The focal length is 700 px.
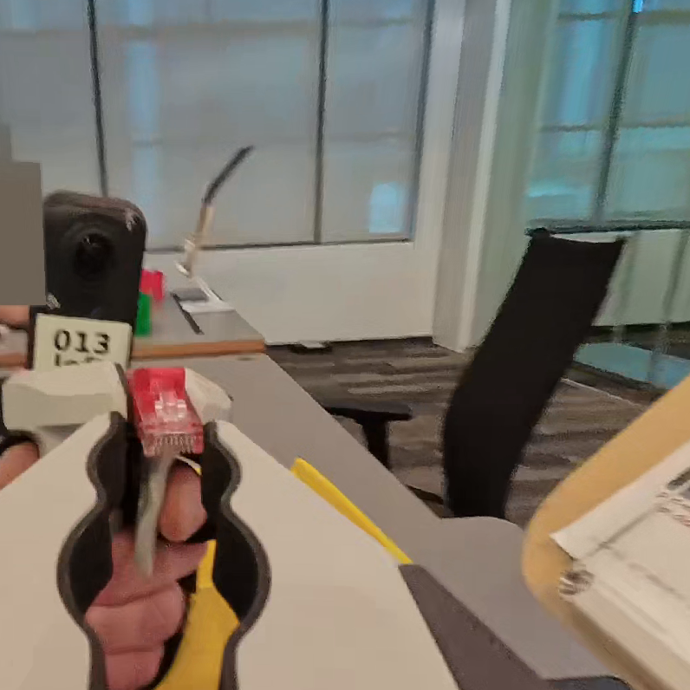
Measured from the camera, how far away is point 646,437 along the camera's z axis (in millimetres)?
346

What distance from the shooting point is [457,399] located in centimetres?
154.4

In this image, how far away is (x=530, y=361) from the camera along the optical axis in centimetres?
124.3

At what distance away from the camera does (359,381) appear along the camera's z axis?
4.628 meters

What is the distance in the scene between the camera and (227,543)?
10.0cm

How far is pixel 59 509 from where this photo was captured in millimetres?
93

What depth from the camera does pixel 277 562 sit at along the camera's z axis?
0.092 meters

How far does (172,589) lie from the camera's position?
0.222m
